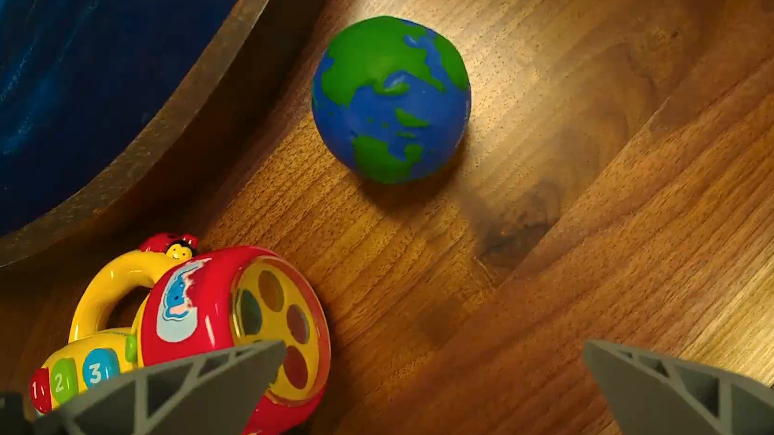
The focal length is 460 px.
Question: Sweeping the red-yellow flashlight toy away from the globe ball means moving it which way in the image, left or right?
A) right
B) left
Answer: B

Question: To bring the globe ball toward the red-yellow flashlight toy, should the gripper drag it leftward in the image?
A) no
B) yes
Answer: B

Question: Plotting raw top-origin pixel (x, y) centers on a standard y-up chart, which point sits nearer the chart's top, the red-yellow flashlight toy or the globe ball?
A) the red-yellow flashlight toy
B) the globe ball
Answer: A

